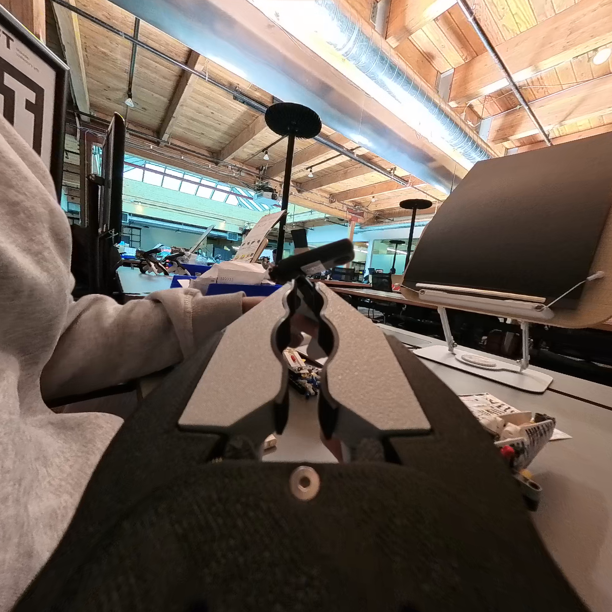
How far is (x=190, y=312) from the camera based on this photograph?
339 mm

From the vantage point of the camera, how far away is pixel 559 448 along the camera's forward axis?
27.4cm

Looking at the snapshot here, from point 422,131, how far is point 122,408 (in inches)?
155.08

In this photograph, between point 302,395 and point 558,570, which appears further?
point 302,395

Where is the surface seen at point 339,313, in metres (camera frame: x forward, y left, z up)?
(0.105, -0.014, -0.003)

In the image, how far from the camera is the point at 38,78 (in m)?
0.49

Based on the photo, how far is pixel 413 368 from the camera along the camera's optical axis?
0.08 metres

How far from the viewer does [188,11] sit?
1.77m

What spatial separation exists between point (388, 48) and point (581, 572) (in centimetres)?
310.2

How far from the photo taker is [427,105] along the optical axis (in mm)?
2627

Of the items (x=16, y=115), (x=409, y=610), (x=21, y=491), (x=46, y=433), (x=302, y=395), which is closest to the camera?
(x=409, y=610)

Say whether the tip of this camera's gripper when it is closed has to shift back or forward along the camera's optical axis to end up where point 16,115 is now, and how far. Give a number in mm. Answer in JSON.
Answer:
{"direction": "forward", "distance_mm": 315}

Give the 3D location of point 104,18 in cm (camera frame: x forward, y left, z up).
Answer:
(288.0, 226.1, 322.7)

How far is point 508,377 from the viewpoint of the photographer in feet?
1.56

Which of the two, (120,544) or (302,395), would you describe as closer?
(120,544)

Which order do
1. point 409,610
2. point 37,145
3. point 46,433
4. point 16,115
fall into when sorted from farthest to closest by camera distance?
point 37,145, point 16,115, point 46,433, point 409,610

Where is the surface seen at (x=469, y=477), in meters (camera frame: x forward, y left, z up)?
(0.055, -0.035, -0.036)

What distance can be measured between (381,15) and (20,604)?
3665mm

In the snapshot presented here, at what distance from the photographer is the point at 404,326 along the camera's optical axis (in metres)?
2.07

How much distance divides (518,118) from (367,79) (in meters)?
2.70

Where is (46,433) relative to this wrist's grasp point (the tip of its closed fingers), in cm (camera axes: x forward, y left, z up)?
(4.8, 20.3, -11.4)

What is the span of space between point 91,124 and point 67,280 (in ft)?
21.57

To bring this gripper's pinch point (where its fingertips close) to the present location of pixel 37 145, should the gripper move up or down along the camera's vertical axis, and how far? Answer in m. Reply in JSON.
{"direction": "up", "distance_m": 0.306}

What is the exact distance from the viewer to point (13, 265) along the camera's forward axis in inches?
6.89

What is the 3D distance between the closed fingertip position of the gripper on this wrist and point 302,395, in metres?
0.22

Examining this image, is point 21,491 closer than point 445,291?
Yes

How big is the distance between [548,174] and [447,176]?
4.33 metres
